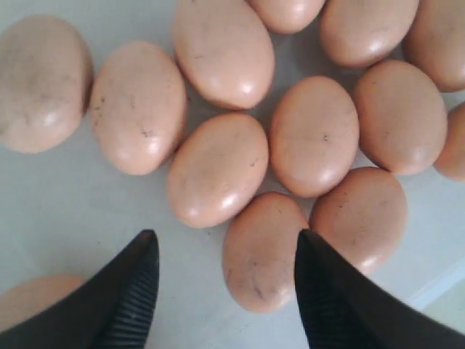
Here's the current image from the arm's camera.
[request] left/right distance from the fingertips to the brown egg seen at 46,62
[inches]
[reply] left 2.7
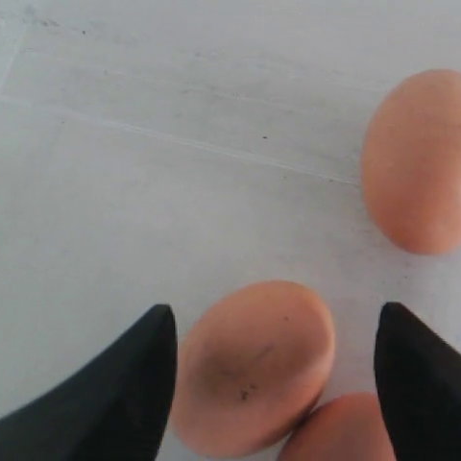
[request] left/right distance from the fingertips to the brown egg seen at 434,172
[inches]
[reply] right 1.8
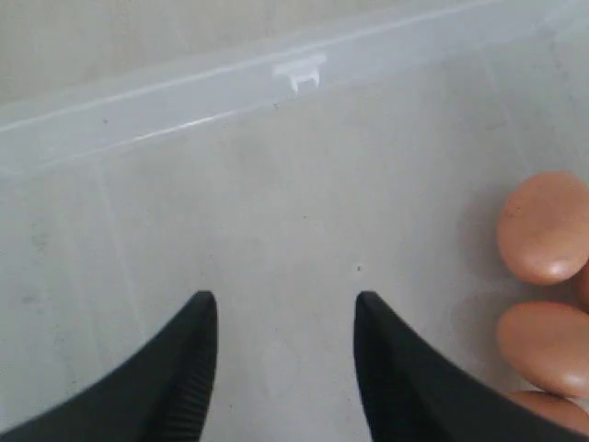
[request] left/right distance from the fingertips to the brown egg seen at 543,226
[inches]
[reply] right 4.5
